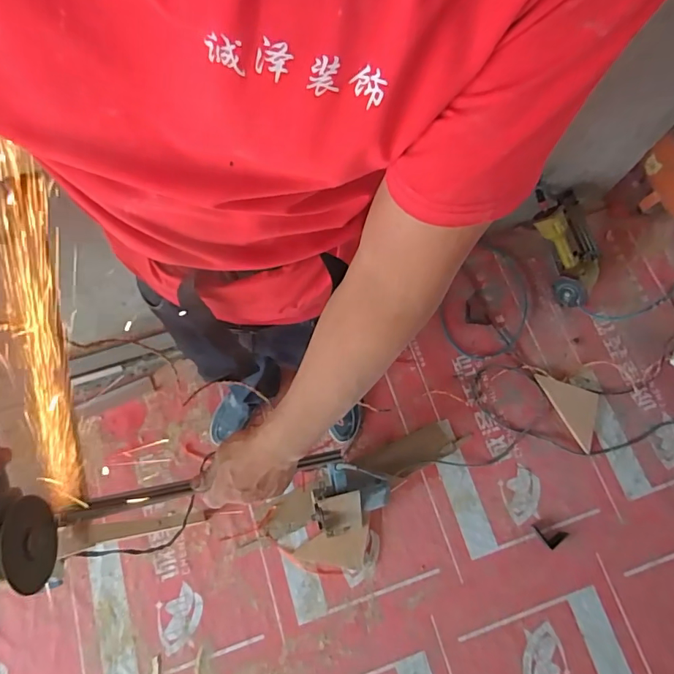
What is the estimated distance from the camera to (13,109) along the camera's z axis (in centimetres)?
24.9

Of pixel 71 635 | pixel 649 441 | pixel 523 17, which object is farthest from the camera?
pixel 649 441

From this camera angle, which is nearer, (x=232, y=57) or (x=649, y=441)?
(x=232, y=57)

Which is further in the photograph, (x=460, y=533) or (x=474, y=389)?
(x=474, y=389)

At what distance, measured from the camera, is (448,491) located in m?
1.36

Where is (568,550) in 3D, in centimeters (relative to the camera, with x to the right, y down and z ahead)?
(64.0, 58.9, 128.6)

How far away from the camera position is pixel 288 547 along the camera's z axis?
1.29 m

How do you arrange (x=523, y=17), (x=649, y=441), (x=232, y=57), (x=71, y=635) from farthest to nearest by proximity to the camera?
(x=649, y=441)
(x=71, y=635)
(x=232, y=57)
(x=523, y=17)

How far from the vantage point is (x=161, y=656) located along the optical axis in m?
1.18

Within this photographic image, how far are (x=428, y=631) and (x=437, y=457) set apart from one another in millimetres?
448

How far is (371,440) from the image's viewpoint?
4.562 ft

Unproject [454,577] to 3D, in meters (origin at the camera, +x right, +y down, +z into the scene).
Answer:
(0.320, 0.657, 1.268)

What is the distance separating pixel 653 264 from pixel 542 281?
1.524 feet

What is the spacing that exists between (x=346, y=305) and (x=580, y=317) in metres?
1.41

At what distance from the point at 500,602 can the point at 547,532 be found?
23.6cm

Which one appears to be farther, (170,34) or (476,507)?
(476,507)

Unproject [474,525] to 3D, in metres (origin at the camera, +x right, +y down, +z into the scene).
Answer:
(0.391, 0.535, 1.321)

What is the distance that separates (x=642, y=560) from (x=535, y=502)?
0.990 feet

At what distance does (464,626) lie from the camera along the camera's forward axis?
1.21 m

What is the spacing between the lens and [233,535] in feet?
4.26

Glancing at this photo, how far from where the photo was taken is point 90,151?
0.925ft

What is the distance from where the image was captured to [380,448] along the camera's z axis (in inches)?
54.58

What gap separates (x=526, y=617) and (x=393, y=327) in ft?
4.08
